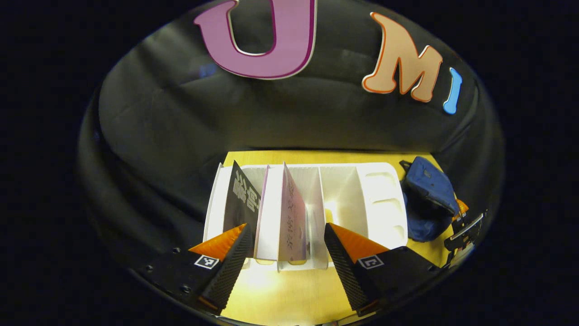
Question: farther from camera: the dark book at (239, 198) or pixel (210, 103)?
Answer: Pixel (210, 103), by depth.

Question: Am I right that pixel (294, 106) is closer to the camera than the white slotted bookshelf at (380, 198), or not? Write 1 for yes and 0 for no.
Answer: 0

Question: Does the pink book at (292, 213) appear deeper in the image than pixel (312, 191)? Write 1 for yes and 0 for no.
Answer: 0

